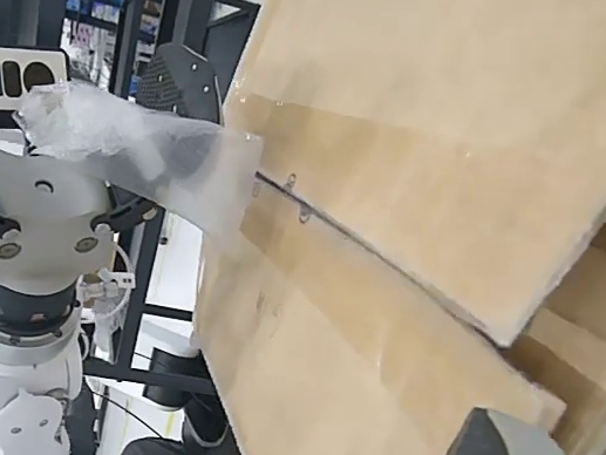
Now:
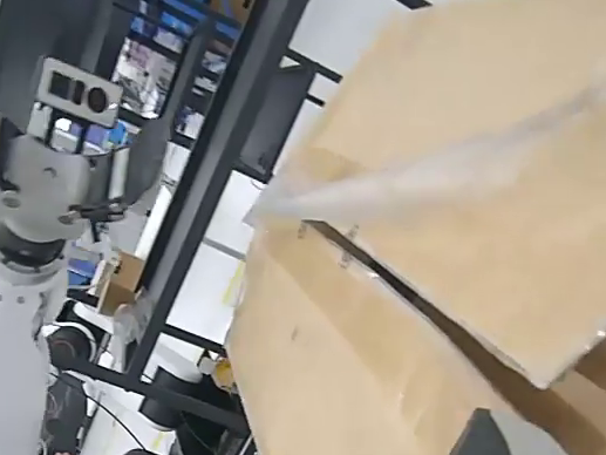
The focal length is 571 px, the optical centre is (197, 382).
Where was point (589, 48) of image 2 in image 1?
out of view
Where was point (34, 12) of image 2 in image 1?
out of view
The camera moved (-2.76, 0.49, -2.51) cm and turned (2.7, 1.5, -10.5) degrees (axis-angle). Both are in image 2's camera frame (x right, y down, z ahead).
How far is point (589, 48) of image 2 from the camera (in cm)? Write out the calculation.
Match in image 1: out of view, so can't triangulate
Estimated depth ≈ 16.4 cm
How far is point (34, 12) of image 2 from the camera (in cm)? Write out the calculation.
Match in image 1: out of view, so can't triangulate
Estimated depth ≈ 75.5 cm
